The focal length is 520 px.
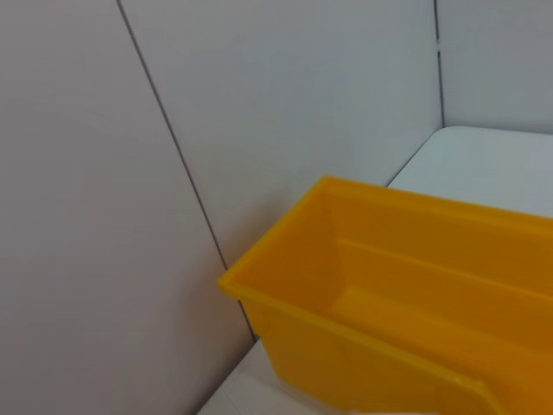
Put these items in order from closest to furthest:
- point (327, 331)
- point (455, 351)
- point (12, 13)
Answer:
point (12, 13)
point (327, 331)
point (455, 351)

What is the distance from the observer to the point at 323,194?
1.393 ft

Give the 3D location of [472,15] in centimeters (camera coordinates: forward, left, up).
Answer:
(59.7, -22.6, 21.8)

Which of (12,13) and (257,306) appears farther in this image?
(257,306)

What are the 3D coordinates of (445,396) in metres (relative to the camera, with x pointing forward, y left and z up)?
(0.277, -0.091, -0.097)

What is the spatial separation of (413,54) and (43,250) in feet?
1.505

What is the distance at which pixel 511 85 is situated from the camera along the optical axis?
62.1 cm

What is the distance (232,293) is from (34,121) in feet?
0.528

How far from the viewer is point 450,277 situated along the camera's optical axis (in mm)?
399

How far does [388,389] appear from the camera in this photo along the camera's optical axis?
31.6 cm

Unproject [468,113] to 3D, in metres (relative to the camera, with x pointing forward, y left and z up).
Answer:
(0.676, -0.252, 0.122)

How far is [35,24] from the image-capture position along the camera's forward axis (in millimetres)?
277

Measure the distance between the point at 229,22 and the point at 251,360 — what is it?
274mm

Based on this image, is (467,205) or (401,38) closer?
(467,205)

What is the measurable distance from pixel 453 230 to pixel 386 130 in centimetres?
24.3

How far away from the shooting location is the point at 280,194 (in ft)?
1.525

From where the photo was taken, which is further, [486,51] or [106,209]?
[486,51]

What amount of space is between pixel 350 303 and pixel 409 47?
0.979 ft

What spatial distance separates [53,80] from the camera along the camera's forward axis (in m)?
0.290

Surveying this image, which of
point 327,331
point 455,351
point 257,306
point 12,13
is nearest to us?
point 12,13

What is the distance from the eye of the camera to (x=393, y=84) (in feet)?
1.896

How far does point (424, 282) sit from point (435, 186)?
19.9 cm

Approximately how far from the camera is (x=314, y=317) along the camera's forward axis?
1.040 ft
